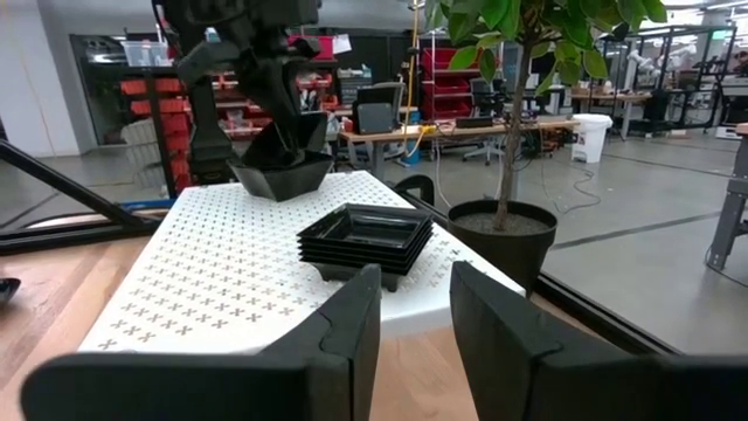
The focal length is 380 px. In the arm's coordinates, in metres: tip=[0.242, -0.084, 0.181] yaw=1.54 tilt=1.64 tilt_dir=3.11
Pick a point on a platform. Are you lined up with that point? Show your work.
Platform: pixel (199, 281)
Going straight down, the gripper lands: below the image
Offset right in the image ≈ -0.118 m
Offset up in the image ≈ 0.104 m
Image right, in the arm's axes = (cos(yaw), sin(yaw)) = (cos(1.54), sin(1.54)) = (0.031, 1.000)
Image up, in the arm's axes = (-sin(yaw), cos(yaw)) = (-1.000, 0.031)
Move = offset right · image right + offset up · image up = -0.118 · (0.031, 1.000) + 0.104 · (-1.000, 0.031) = (-0.108, -0.115) m
Goal = tip + move = (0.242, -0.084) + (-0.108, -0.115) = (0.134, -0.199) m
Distance to move = √((-0.108)² + (-0.115)²) = 0.158 m
Lined up (within 0.02 m)? 0.158 ≥ 0.02, so no
